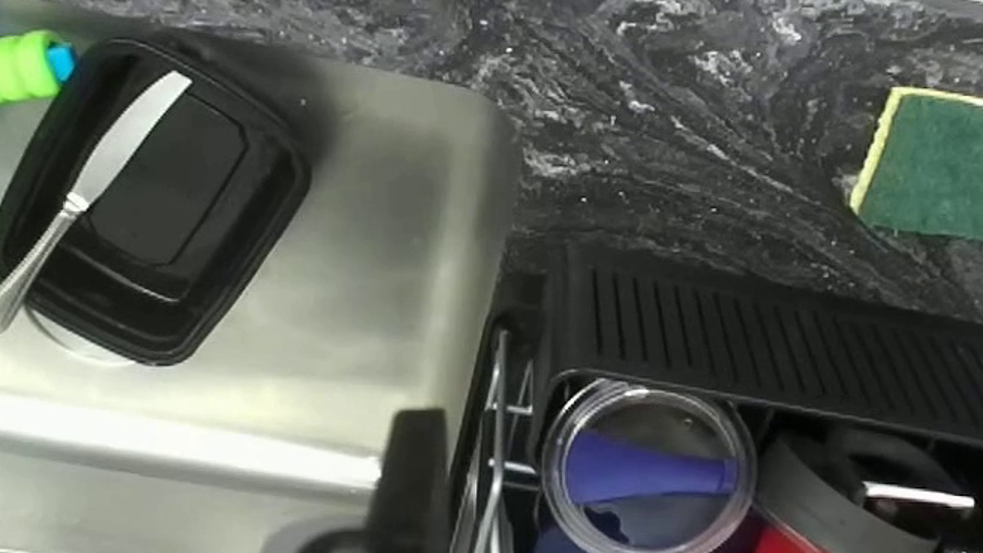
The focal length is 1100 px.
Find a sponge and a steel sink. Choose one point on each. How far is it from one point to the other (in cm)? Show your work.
Sponge: at (953, 165), depth ≈ 56.9 cm
Steel sink: at (385, 252), depth ≈ 76.6 cm
Gap in the image plane ≈ 32.5 cm
Depth gap = 76.6 − 56.9 = 19.7 cm
Total distance = √(gap in the image plane² + depth gap²) = √(32.5² + 19.7²) = 38.0 cm
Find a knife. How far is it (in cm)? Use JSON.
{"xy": [93, 185], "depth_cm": 71.6}
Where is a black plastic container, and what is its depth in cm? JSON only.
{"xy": [189, 198], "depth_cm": 73.5}
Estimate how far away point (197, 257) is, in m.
0.755
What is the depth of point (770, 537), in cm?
50.6
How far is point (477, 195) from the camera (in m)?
0.727
